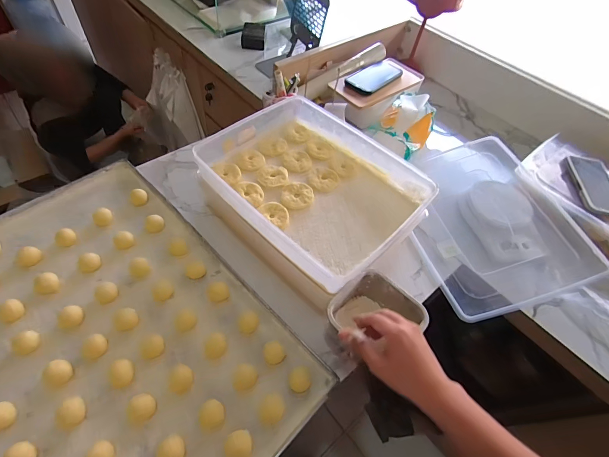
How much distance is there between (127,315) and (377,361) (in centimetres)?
38.4

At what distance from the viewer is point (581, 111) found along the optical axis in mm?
842

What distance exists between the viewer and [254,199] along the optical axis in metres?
0.58

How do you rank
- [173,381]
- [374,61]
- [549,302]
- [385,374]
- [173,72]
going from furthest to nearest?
[173,72], [374,61], [549,302], [173,381], [385,374]

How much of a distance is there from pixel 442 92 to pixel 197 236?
0.82 meters

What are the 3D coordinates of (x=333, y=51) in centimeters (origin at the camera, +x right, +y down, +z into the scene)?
(7.3, -46.1, 85.1)

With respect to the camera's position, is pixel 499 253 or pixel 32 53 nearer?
pixel 499 253

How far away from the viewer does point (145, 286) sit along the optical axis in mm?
523

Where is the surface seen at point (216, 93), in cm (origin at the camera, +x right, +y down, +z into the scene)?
(-30.0, -45.4, 107.9)

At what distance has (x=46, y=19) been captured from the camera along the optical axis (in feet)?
6.38

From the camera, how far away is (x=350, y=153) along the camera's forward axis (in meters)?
0.67

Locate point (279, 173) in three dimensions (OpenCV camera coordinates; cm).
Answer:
(-5.0, -10.3, 60.9)

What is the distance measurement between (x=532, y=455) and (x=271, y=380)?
1.023 feet

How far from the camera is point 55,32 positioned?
6.579 feet

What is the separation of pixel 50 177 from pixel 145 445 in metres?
1.66

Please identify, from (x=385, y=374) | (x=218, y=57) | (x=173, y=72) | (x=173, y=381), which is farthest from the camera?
(x=173, y=72)

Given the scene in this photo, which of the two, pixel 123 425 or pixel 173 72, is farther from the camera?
pixel 173 72

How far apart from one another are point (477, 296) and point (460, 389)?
26.9 centimetres

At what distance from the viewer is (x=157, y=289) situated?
0.52m

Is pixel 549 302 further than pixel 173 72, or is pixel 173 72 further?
pixel 173 72

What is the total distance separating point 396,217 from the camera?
23.89 inches

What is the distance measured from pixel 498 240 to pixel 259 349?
0.50m

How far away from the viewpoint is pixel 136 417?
0.42 meters
